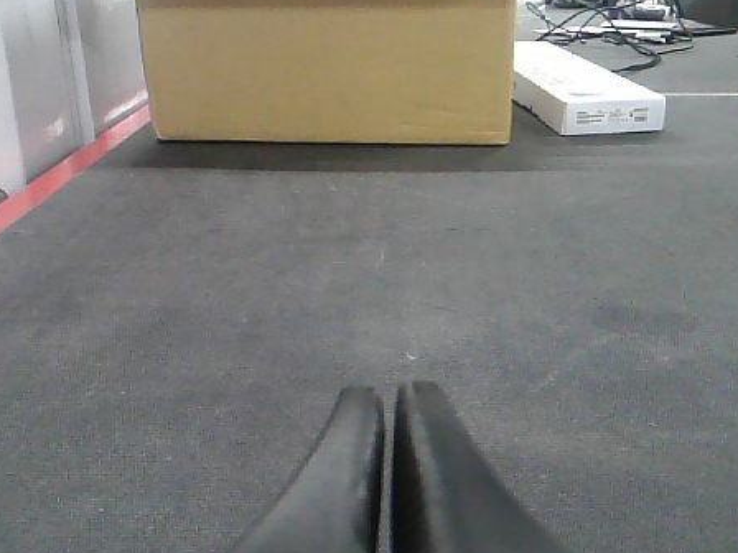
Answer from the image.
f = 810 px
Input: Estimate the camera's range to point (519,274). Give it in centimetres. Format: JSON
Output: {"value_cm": 63.7}
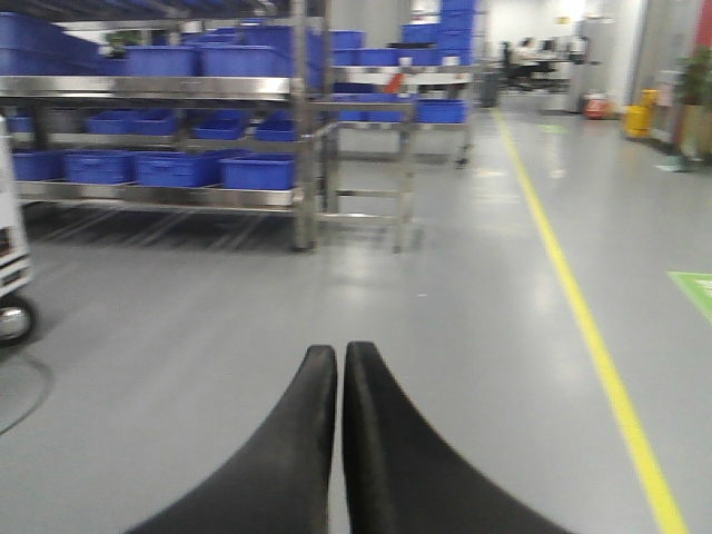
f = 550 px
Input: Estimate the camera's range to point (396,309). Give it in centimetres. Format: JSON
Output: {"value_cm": 227.7}
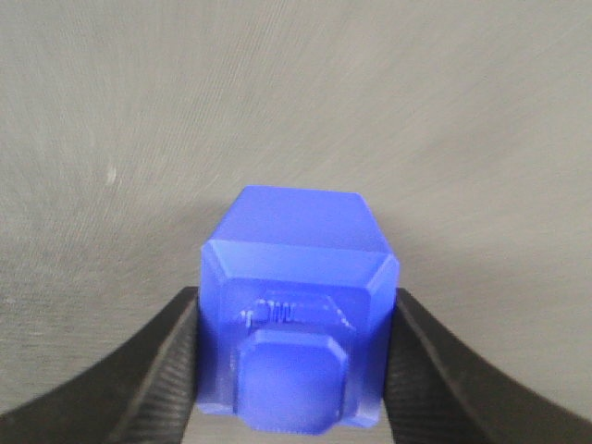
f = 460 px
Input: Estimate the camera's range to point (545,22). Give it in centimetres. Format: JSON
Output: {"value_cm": 24.2}
